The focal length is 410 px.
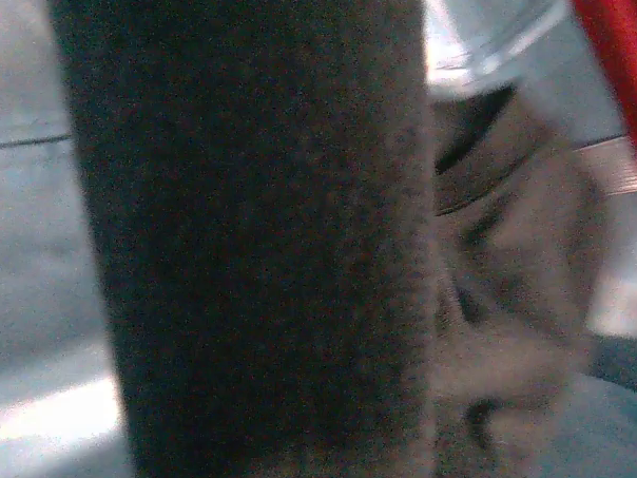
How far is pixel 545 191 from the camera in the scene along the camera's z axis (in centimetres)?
17.0

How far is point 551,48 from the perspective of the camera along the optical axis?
18.4cm

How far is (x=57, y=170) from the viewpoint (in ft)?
0.614

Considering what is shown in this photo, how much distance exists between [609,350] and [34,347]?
0.263m

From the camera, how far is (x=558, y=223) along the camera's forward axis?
0.170 meters

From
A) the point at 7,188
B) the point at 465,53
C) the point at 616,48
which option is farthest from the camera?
the point at 465,53

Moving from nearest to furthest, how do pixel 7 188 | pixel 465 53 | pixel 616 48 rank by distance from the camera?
pixel 616 48, pixel 7 188, pixel 465 53

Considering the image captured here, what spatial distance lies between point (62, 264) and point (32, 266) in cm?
1.2

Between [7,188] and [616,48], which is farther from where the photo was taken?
[7,188]

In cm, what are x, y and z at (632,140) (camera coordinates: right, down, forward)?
(12.8, -4.0, 16.4)

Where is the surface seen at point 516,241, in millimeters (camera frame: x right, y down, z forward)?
(79, 1, 163)

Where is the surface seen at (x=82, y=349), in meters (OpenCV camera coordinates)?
(-0.104, 0.049, 0.181)

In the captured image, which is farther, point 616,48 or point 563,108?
point 563,108

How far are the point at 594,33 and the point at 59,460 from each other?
0.284 meters

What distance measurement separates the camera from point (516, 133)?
0.565 feet

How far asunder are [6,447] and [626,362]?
272 mm

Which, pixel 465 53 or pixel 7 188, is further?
pixel 465 53

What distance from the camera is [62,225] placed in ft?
0.617

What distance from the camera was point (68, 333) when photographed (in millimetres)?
181

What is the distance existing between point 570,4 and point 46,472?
0.961 feet

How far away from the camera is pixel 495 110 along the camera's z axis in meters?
0.176

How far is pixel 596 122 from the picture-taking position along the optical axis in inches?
6.86

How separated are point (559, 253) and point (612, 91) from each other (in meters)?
0.070
